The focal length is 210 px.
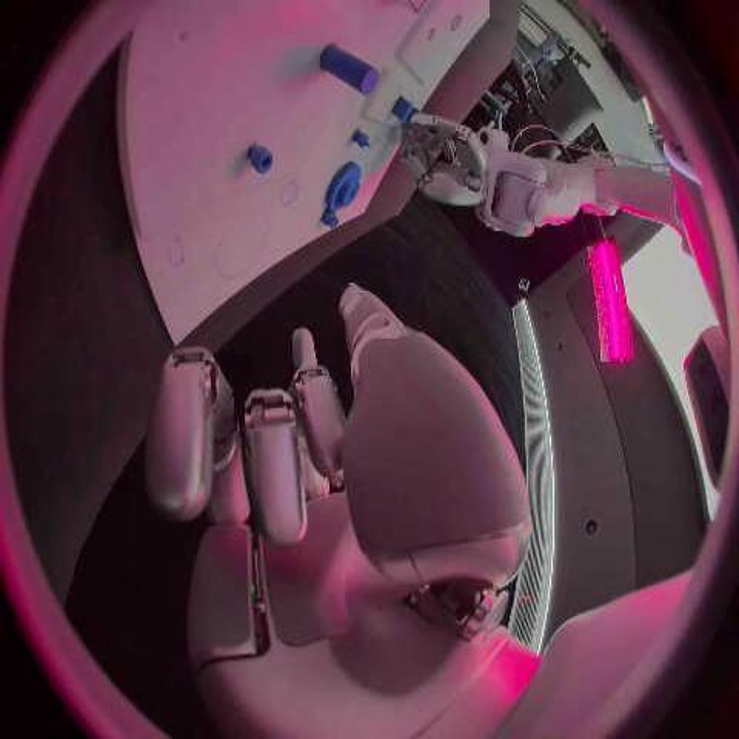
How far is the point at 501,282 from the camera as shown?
2133 millimetres

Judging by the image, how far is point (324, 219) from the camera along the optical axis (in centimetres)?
26.2

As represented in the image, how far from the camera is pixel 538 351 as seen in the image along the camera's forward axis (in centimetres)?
166.9

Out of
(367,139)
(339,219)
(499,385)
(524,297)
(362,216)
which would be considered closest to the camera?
(367,139)

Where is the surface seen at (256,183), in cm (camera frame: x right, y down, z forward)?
(-8.6, -11.9, 12.7)

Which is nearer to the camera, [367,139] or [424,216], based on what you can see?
[367,139]

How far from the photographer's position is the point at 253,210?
0.478 ft

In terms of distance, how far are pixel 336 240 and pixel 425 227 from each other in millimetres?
1677

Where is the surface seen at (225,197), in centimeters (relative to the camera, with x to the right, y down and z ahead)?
(-10.0, -10.0, 11.1)

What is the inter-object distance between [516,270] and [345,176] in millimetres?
2758

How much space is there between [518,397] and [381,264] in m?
1.587

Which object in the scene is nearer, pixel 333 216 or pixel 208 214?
pixel 208 214

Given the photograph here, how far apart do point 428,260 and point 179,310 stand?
5.477 ft

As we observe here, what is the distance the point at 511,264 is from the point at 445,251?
43.40 inches

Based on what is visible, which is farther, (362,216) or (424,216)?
(424,216)

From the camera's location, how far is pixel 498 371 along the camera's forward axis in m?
1.549

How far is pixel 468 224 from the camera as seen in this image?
2015mm

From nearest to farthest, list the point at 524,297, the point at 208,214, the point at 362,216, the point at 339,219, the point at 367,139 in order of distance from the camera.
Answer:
1. the point at 208,214
2. the point at 367,139
3. the point at 339,219
4. the point at 362,216
5. the point at 524,297

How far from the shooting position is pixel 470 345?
1.434m

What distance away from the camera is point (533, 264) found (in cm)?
195.3

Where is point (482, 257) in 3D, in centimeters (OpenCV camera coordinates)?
(142.3, -106.8, 209.8)

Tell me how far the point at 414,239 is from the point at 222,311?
5.370 ft

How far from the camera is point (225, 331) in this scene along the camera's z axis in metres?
0.249
